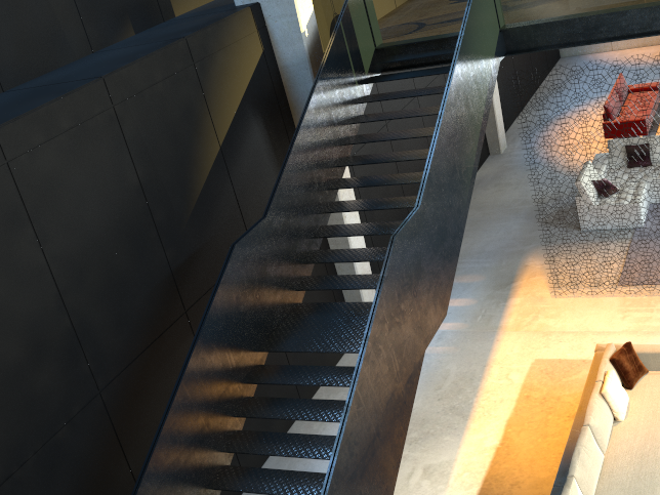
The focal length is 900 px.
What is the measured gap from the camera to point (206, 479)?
330 inches

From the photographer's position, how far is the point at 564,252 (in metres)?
13.5

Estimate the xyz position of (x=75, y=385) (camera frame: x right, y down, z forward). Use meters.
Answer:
(-2.23, 1.20, 8.23)

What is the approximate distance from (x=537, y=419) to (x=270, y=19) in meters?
5.71

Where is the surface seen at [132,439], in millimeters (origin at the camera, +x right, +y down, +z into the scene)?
(-1857, 1799, 8857)

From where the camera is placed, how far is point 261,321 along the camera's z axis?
9227mm

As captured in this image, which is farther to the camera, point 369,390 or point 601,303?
point 601,303

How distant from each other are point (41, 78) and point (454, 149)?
4.38 metres

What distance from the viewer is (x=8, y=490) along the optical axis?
7.60m

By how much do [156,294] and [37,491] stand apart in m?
2.16

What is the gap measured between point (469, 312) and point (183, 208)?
4.82m

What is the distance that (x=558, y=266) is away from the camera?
13.1 meters

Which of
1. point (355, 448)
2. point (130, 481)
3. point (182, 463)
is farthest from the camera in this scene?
point (130, 481)

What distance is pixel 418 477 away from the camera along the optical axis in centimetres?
978

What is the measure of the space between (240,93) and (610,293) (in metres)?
5.63

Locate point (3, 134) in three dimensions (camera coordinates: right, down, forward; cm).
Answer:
(-269, -94, 758)

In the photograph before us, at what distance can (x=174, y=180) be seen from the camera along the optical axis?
947cm

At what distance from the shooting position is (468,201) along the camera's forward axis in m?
9.65

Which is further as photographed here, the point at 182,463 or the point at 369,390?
the point at 182,463

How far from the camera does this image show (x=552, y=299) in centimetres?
1231

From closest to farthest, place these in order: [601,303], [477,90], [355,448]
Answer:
1. [355,448]
2. [477,90]
3. [601,303]

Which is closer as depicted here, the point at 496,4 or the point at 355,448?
the point at 355,448

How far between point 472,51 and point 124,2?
4.23 m
